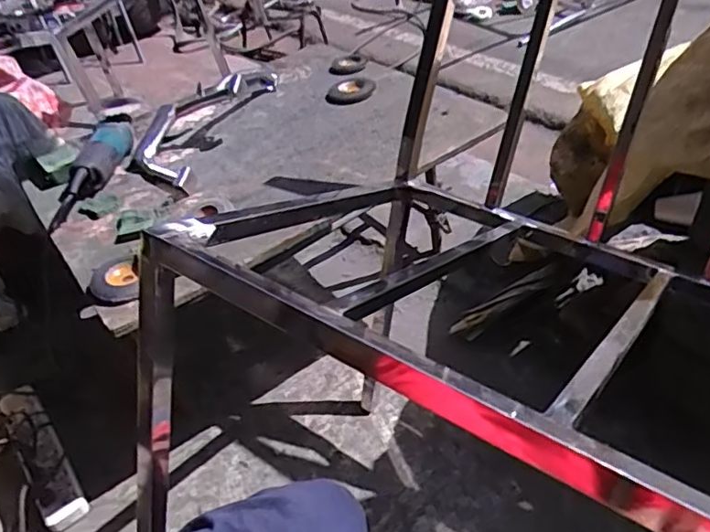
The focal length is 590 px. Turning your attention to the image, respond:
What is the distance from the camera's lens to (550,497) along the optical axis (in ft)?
3.096

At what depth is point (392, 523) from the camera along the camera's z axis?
941 mm

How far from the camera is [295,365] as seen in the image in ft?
3.958

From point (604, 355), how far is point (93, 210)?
2.864 feet

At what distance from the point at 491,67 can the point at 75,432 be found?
80.48 inches

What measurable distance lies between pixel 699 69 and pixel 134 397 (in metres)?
1.180

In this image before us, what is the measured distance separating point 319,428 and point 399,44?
2154 millimetres

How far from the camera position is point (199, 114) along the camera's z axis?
50.74 inches

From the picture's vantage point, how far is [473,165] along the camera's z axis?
167.4 centimetres

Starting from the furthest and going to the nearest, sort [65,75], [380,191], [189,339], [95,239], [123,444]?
[65,75]
[189,339]
[123,444]
[95,239]
[380,191]

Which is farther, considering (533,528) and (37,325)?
(37,325)

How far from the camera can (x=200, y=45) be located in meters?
2.663

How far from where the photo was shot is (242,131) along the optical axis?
119.9 centimetres

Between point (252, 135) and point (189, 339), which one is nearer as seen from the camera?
point (252, 135)

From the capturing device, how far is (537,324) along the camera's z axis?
1177 mm

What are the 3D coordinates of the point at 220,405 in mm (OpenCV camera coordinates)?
(-259, 269, 1160)

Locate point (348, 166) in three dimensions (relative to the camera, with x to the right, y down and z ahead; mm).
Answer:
(-11, -169, 1010)

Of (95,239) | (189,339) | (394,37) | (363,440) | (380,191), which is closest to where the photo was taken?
(380,191)

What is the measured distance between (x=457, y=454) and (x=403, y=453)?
0.310 feet

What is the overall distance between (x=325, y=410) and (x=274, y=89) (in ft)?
2.284

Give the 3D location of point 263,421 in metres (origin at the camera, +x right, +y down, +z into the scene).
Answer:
(-0.171, 0.294, 1.128)

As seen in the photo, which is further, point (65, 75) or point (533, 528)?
point (65, 75)

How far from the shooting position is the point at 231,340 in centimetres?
133.0
